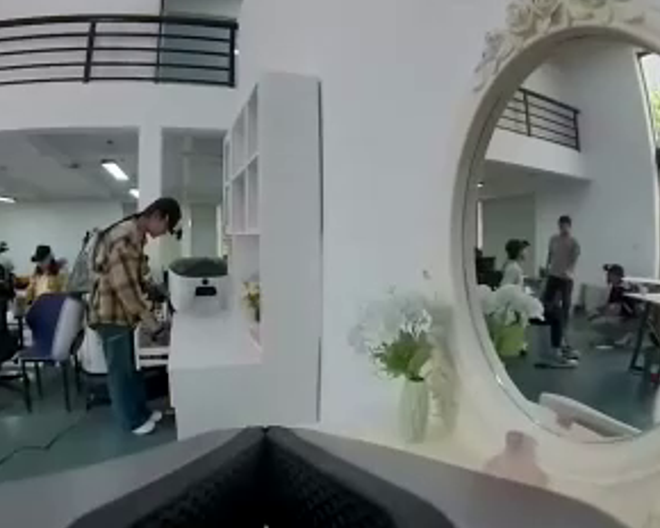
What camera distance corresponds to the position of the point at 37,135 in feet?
8.32

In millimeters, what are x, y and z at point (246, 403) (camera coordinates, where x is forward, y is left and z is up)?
(1290, 318, -564)

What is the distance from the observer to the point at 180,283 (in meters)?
2.38

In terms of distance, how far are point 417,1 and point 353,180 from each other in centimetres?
55.6

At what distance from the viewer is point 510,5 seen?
0.46m

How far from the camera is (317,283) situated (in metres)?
1.38

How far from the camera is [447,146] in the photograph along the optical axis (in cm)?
66.5

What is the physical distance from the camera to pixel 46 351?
76.03 inches

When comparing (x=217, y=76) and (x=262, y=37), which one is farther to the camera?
(x=217, y=76)

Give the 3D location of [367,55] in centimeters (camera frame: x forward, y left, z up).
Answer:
(96.3, -13.2, 63.5)

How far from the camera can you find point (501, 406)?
559 mm

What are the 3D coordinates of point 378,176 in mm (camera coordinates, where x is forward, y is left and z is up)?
(958, -141, 245)

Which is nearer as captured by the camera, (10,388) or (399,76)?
(399,76)

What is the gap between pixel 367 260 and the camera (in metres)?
1.04

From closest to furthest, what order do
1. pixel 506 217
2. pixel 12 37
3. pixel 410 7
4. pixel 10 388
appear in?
1. pixel 506 217
2. pixel 410 7
3. pixel 10 388
4. pixel 12 37

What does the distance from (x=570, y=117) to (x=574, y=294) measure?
272 mm

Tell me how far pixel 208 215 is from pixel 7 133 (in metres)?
3.37

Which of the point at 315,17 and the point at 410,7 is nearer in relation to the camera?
the point at 410,7

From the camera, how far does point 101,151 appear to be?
3256 millimetres

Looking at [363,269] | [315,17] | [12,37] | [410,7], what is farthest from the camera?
[12,37]

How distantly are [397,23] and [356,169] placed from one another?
1.469 feet

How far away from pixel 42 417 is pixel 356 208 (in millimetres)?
2464

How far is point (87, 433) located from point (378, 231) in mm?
2150
